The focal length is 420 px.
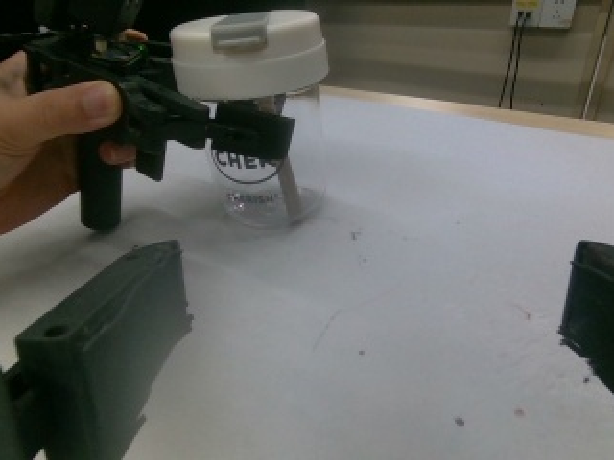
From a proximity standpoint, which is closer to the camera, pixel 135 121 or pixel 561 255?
pixel 135 121

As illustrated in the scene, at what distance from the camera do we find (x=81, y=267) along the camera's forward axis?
0.252 meters

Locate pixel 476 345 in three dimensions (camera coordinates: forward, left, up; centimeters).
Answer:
(17.1, -7.2, -4.9)

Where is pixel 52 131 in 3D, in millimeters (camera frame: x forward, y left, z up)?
(191, 112, 44)

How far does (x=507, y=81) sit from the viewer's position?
1.320 metres

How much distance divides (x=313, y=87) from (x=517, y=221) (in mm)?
142

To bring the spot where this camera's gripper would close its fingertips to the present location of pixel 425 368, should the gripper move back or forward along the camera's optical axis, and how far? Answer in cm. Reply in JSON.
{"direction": "forward", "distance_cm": 5.4}

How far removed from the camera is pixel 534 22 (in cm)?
118.9

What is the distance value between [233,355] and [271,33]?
0.483 ft

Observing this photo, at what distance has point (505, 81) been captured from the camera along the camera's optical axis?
132.4 centimetres

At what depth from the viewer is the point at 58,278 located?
0.245m

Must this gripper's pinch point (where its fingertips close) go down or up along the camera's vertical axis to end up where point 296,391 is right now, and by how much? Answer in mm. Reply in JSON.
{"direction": "down", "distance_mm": 57}

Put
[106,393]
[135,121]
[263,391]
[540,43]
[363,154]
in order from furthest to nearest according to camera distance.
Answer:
[540,43] > [363,154] > [135,121] > [263,391] > [106,393]

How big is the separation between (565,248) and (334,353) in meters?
0.140

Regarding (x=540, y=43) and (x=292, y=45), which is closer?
(x=292, y=45)

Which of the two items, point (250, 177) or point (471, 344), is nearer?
point (471, 344)

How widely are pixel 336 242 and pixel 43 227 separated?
205mm

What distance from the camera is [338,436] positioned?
147 mm

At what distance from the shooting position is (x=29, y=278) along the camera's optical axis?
0.813 feet

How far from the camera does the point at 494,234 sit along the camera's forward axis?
0.765 feet

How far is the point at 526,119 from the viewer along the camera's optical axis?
0.432 metres

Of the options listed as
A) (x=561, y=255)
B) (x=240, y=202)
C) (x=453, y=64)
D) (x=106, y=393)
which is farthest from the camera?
(x=453, y=64)

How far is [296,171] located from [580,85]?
1362 mm

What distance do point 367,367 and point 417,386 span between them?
21 millimetres

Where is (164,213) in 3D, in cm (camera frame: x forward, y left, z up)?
(29.4, 9.8, 1.1)

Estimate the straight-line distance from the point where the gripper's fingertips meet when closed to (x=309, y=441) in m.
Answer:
0.078

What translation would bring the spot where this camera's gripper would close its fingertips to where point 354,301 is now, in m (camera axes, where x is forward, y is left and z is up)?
(0.090, -0.007, -0.029)
